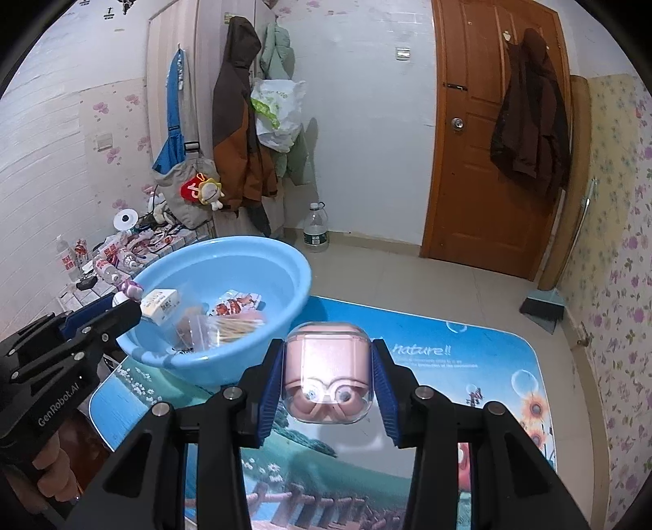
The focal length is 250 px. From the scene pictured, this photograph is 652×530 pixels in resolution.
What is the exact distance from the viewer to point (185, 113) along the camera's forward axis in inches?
29.75

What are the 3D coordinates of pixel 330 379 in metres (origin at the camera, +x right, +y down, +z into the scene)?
(0.002, 0.040, 0.096)

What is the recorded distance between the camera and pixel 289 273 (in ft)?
1.07

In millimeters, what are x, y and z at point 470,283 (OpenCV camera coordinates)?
(884, 21, 1356)

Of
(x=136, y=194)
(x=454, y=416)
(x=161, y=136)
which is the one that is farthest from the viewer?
(x=136, y=194)

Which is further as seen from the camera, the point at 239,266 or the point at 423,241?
the point at 423,241

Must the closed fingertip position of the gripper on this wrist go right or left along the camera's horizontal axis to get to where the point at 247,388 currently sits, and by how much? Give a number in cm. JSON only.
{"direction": "left", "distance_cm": 3.0}

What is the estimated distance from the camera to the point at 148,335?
0.860ft

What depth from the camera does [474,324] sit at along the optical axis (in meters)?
1.08

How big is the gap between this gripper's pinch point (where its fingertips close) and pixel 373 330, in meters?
0.23

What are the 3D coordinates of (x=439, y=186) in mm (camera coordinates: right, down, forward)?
(676, -556, 1309)

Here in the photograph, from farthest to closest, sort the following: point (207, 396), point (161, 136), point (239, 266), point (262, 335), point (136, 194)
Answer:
point (136, 194)
point (161, 136)
point (239, 266)
point (207, 396)
point (262, 335)

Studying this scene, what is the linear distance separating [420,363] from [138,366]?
38.8 centimetres

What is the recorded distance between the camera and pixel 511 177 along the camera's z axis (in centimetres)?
107.8

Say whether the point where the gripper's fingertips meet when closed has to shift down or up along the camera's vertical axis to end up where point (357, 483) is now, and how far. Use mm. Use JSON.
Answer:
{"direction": "down", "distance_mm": 147}

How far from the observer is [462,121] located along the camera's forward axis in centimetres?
103.8

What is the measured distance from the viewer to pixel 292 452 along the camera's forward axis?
197 mm

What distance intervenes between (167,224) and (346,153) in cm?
110.3

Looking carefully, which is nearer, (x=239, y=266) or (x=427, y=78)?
(x=239, y=266)

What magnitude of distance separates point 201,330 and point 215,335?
0.083ft

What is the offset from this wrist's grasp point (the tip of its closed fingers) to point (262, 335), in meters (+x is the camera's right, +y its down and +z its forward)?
(-0.055, 0.010, 0.073)

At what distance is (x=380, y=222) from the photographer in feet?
5.21

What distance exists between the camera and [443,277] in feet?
4.63

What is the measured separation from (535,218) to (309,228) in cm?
152.3

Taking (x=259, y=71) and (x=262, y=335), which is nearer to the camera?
(x=262, y=335)

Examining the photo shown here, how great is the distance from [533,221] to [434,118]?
2.922 feet

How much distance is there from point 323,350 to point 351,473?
16.7cm
